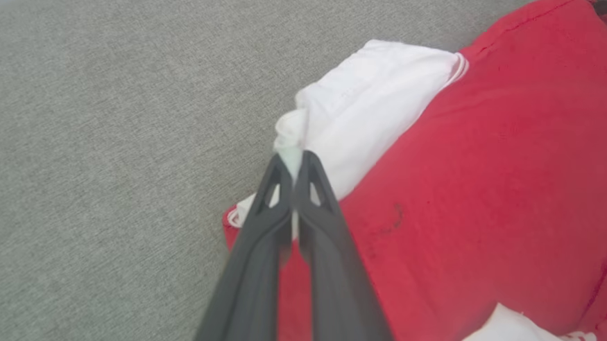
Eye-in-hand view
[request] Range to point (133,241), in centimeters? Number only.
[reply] 19.5
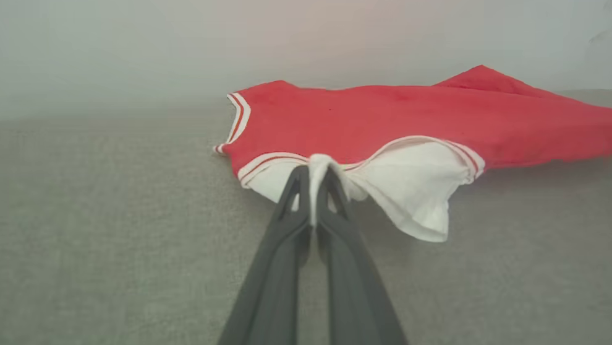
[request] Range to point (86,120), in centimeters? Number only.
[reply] 29.6
